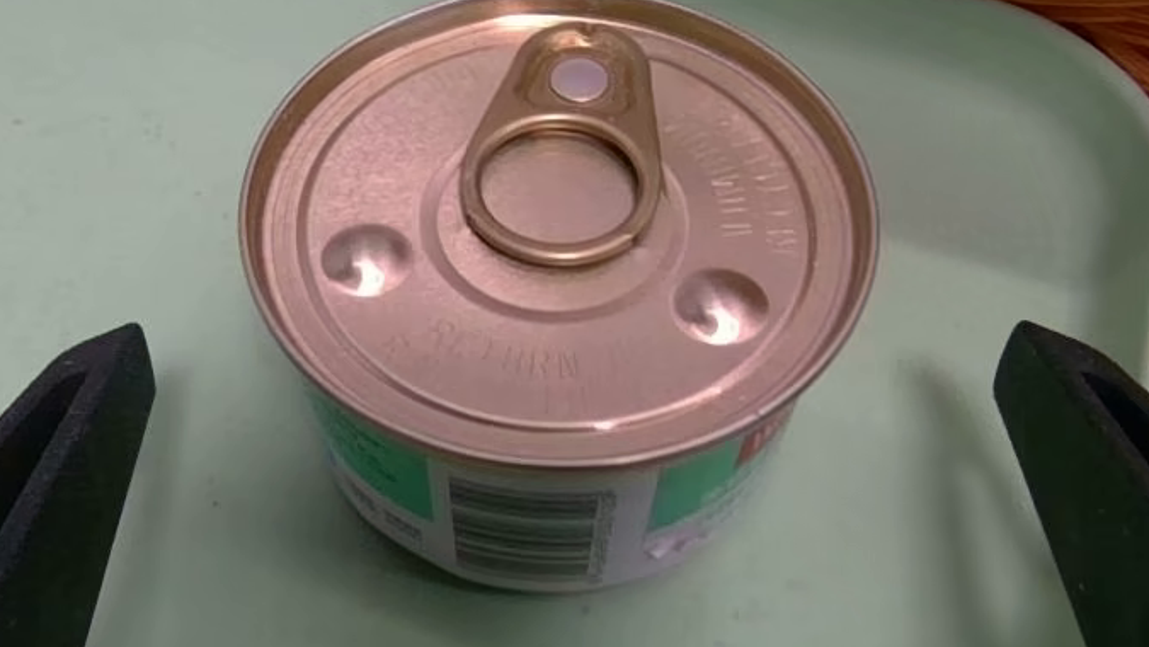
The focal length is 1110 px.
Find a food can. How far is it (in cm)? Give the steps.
Pixel: (560, 198)
Endpoints: (286, 100), (782, 426)
Size in pixels = sqrt((782 - 286)**2 + (426 - 100)**2) = 594 px
Real size ~ 6.5 cm
Distance = focal length * real size / size in pixels = 1110 * 6.5 / 594 = 12.1 cm
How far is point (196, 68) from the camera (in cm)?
18.6
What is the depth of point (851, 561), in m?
0.14
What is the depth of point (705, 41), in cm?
13.0
